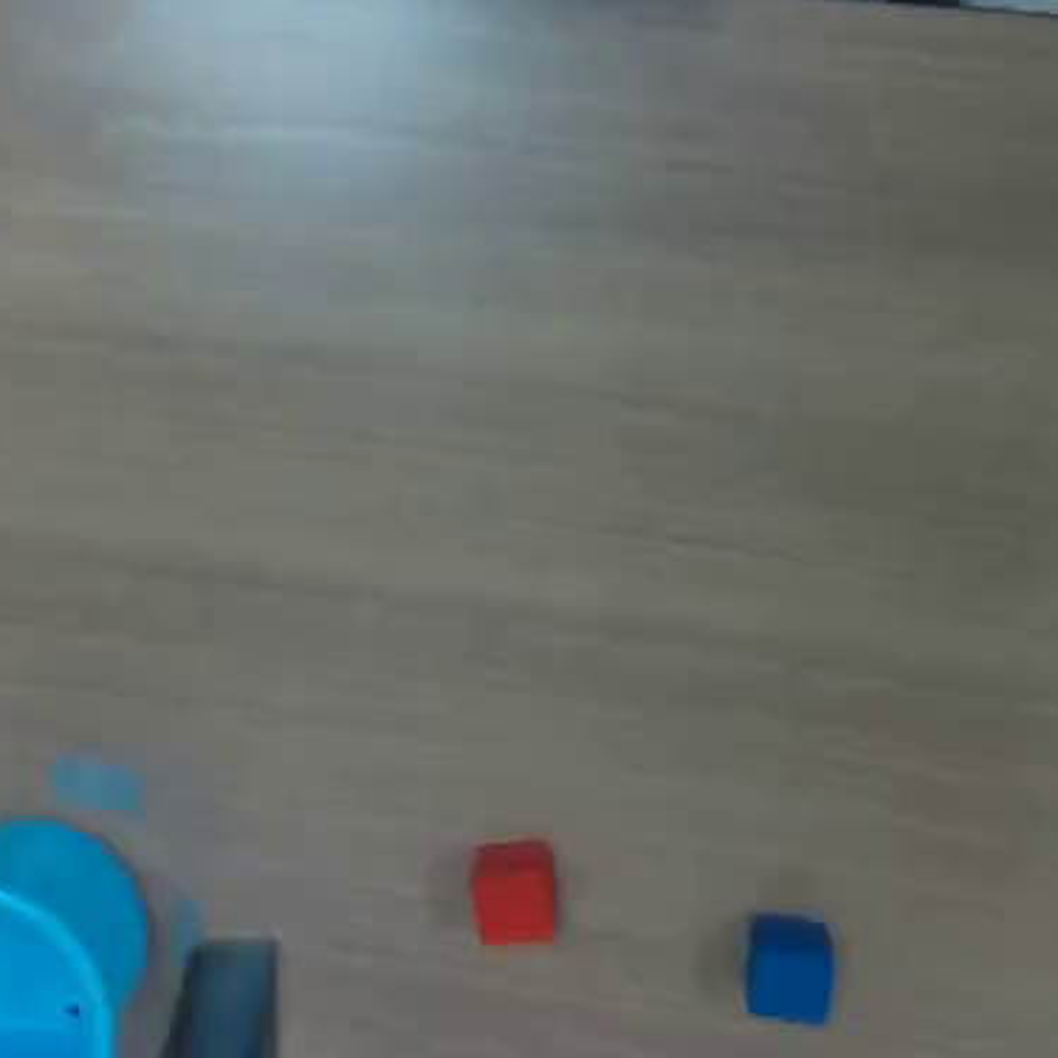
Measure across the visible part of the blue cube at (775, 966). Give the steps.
True span ≈ 3.0 cm
Endpoints: (743, 964), (836, 972)
Span in the image = √((836 - 743)² + (972 - 964)²) = 93 px
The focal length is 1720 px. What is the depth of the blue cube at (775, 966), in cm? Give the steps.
Depth = focal length · true span / span in the image = 1720 · 3.0 / 93 = 55.5 cm
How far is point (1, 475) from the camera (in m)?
0.61
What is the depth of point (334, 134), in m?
0.57
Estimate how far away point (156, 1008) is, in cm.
63.4
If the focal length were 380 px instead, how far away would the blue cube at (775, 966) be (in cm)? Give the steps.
Depth = focal length · true span / span in the image = 380 · 3.0 / 93 = 12.3 cm
